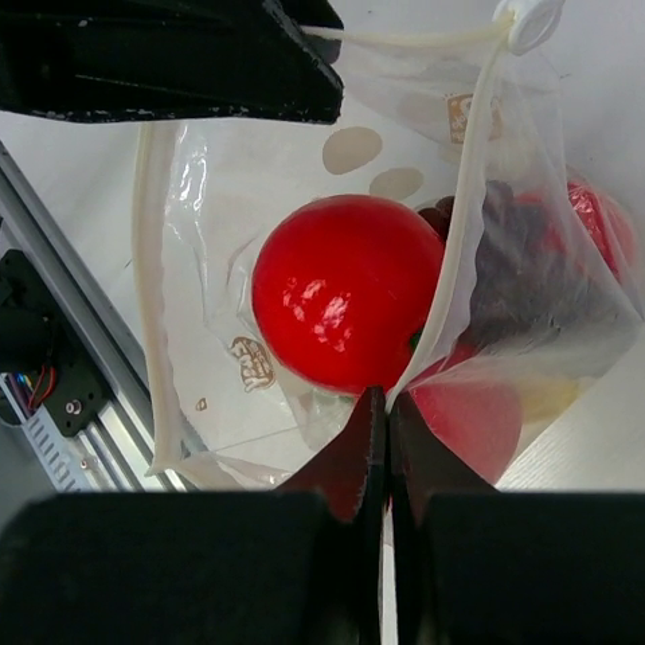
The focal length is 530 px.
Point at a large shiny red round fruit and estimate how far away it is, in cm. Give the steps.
Location: (344, 276)
Edges: (310, 381), (372, 197)
Span in pixels = √((372 - 310)² + (381 - 197)²) = 194 px
Real span ≈ 6.9 cm
Depth = focal length × real span / span in pixels = 530 × 6.9 / 194 = 18.9 cm
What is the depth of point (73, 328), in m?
0.496
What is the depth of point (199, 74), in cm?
13.1
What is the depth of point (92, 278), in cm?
50.4
